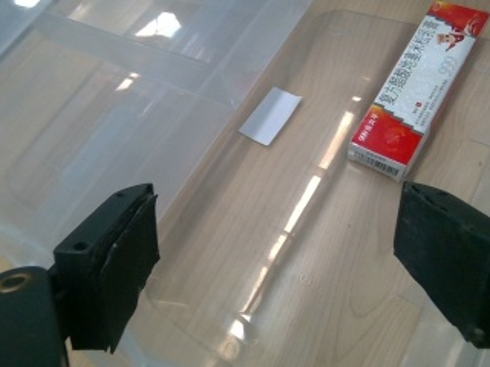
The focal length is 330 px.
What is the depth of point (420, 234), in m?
0.09
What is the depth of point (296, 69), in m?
0.29
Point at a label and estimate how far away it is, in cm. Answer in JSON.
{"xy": [270, 115], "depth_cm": 27.7}
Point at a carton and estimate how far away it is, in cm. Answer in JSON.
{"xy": [420, 87], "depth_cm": 22.7}
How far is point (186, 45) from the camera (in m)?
0.34
